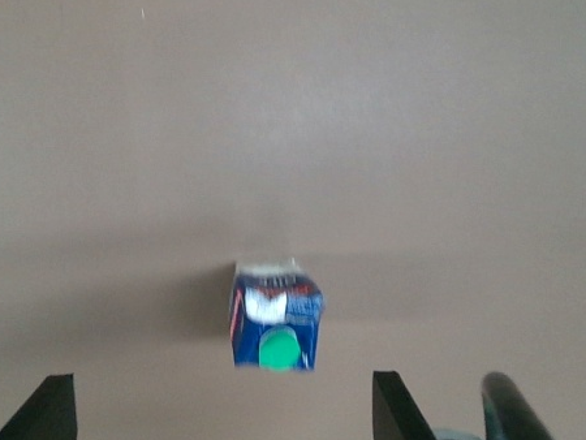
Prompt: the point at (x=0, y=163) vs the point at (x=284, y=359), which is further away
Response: point at (x=0, y=163)

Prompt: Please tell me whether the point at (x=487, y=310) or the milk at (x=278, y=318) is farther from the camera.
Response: point at (x=487, y=310)

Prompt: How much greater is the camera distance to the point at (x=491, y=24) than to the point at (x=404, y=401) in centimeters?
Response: 45.5

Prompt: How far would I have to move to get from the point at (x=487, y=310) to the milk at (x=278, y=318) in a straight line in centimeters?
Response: 33.3

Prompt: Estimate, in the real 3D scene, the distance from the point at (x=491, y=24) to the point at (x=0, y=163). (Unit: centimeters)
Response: 59.2

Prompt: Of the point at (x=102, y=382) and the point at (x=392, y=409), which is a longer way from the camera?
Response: point at (x=102, y=382)

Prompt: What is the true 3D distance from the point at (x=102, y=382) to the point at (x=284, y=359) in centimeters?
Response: 30.3

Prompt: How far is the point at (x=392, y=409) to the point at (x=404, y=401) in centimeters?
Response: 0.4

